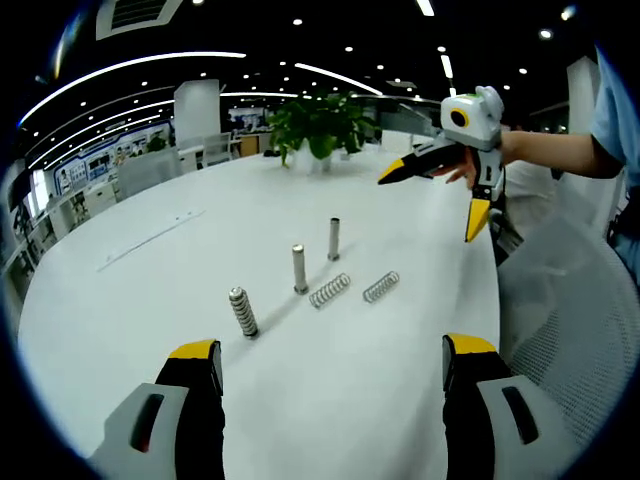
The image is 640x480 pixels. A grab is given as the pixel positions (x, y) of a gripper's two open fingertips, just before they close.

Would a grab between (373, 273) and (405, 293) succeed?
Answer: Yes

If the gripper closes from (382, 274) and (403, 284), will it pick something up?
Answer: Yes

